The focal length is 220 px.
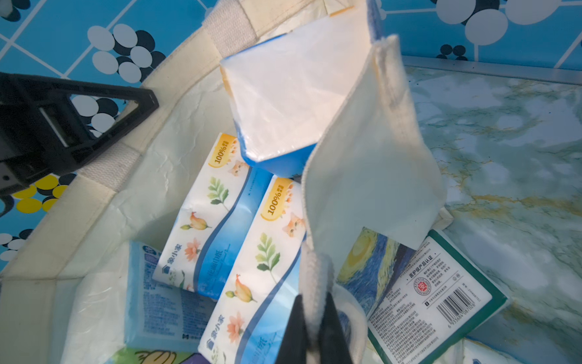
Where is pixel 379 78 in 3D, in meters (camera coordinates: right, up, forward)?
(0.035, 0.038, 0.086)

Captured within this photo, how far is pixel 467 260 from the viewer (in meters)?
0.226

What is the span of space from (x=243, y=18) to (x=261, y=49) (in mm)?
97

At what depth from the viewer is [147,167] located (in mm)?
227

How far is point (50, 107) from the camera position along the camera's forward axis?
17.3cm

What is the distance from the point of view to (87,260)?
0.226m

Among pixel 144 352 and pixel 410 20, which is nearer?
pixel 144 352

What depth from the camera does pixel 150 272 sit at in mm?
196

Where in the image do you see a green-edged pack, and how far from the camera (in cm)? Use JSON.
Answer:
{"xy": [429, 302], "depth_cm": 22.8}

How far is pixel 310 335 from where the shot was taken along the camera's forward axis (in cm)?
7.3

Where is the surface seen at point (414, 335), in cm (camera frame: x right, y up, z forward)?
(13.3, -15.3, 22.7)

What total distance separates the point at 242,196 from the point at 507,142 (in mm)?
365

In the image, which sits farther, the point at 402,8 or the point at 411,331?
the point at 402,8

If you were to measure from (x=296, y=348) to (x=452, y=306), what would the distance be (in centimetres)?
23.8

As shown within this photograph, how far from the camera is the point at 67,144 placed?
0.181 metres

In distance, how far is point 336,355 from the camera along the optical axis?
6.2 centimetres

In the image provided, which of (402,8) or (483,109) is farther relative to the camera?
(402,8)

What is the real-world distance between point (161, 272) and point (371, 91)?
0.208 m
